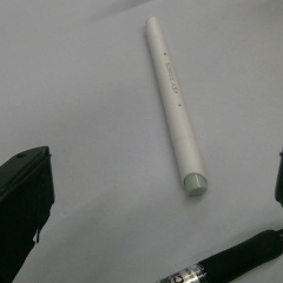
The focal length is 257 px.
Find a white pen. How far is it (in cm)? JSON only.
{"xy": [177, 106], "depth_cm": 15.0}
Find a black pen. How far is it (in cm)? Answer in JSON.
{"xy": [232, 259], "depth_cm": 10.7}
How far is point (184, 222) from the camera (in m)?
0.124
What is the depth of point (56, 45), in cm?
19.5
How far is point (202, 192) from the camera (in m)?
0.130
